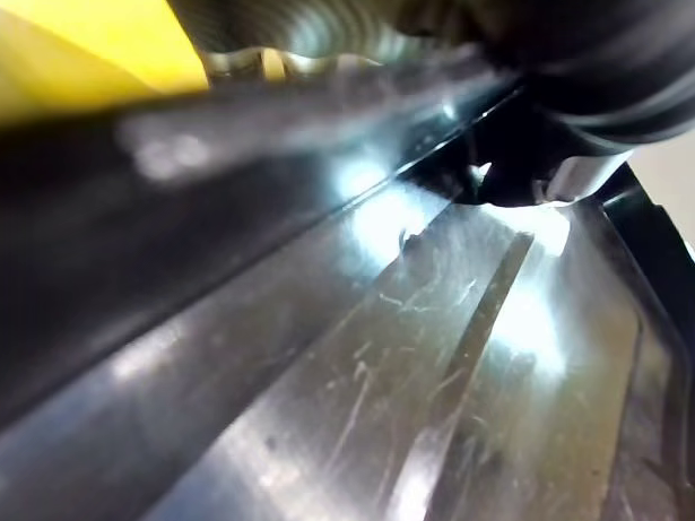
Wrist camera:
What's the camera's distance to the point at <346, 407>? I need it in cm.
That's 6.8 cm.
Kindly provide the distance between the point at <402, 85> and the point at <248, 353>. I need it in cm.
5.6 cm or so.
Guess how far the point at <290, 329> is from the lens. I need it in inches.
That's 2.6 in.
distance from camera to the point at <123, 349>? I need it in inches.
Around 2.0 in.
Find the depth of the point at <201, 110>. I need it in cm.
5.1 cm or so.
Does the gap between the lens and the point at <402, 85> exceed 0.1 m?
no
